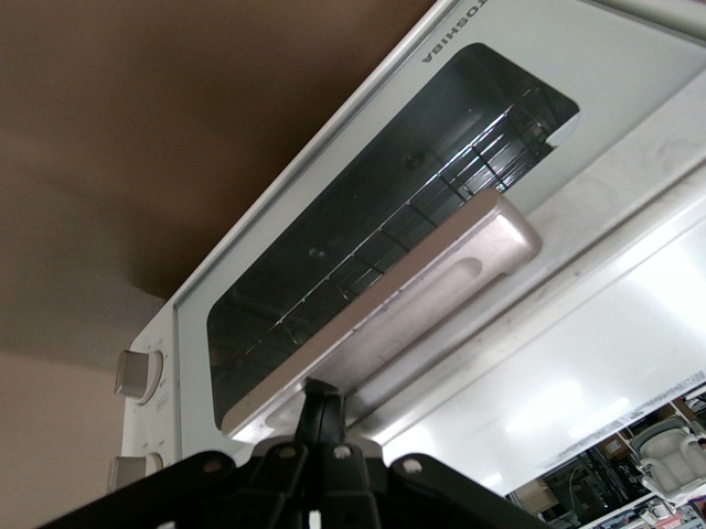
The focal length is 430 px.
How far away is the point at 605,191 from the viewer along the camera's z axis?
13.1 cm

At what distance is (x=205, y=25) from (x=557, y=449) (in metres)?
0.31

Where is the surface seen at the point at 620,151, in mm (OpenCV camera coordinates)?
(83, -36, 133)

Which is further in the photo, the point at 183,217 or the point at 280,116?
the point at 183,217

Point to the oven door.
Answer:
(364, 277)

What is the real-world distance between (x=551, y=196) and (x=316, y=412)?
106mm

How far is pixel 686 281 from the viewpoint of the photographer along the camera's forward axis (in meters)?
0.14

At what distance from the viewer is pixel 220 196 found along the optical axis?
0.997 feet

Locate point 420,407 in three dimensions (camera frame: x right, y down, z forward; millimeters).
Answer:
(22, 51, 151)

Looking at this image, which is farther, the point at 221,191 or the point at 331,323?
the point at 221,191

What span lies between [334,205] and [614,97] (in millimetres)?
151

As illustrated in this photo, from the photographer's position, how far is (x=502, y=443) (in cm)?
20.3

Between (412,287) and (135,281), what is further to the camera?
(135,281)

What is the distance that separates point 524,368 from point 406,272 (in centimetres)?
6.0

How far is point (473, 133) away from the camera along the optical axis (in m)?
0.20

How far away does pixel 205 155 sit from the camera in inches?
11.01

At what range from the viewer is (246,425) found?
15.8 cm

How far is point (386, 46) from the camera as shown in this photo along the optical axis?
26.9 centimetres
